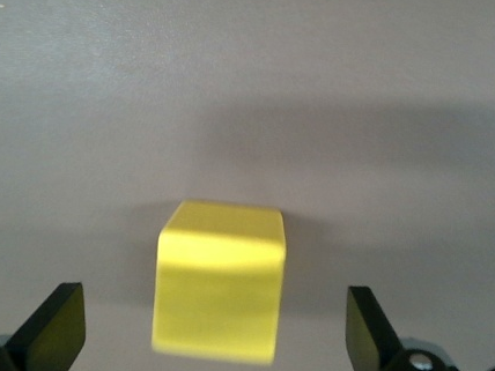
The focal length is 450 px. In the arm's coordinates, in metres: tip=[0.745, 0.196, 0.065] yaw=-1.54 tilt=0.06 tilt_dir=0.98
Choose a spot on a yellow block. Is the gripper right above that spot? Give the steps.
Yellow block: pixel (220, 281)
Where the gripper would land: (221, 291)
Error right in the picture ≈ 0.000 m
Error up in the picture ≈ 0.004 m
Picture right, in the arm's axes = (cos(yaw), sin(yaw)) = (cos(-1.54), sin(-1.54)) = (0.031, -1.000)
Picture up, in the arm's axes = (-sin(yaw), cos(yaw)) = (1.000, 0.031)
Move = error right * picture right + error up * picture up = 0.000 * (0.031, -1.000) + 0.004 * (1.000, 0.031) = (0.004, 0.000) m
New position = tip + move = (0.745, 0.196) + (0.004, 0.000) = (0.749, 0.196) m
Distance to move = sqrt(0.004^2 + 0.000^2) = 0.004 m
Lined up (within 0.02 m)? 0.004 < 0.02, so yes
